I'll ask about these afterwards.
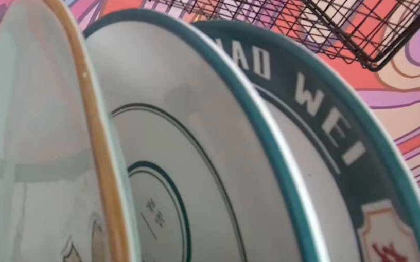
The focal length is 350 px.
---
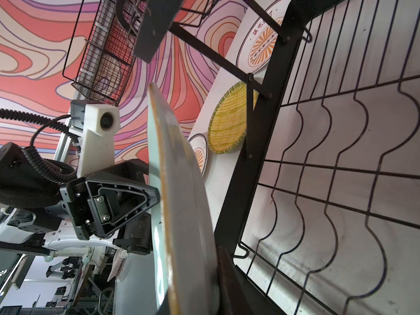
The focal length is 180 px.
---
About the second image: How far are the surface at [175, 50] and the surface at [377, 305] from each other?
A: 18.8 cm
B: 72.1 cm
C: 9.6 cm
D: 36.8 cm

B

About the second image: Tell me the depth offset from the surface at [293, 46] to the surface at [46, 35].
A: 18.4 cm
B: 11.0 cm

A

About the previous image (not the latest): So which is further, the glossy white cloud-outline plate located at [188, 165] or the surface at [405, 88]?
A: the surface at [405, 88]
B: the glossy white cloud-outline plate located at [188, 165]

A

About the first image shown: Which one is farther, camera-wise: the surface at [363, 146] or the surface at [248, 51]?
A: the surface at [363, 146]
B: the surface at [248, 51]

B

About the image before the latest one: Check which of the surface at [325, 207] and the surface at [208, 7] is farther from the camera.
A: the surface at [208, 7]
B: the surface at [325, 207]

A

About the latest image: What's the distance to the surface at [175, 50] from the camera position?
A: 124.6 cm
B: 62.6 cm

B

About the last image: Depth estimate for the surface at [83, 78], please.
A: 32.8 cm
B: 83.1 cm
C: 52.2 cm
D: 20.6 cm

C

